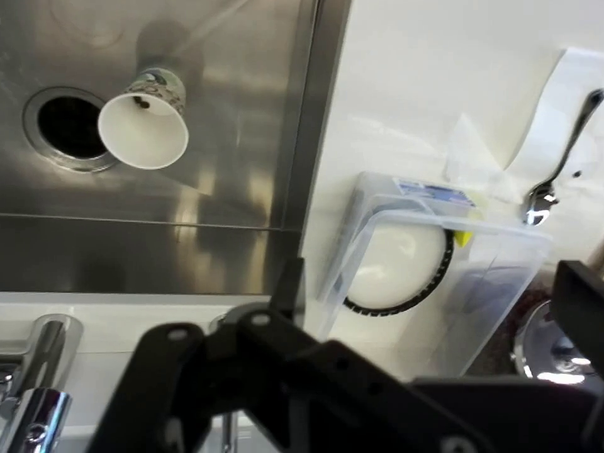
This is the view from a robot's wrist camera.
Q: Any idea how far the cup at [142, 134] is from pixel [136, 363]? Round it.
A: ~20 inches
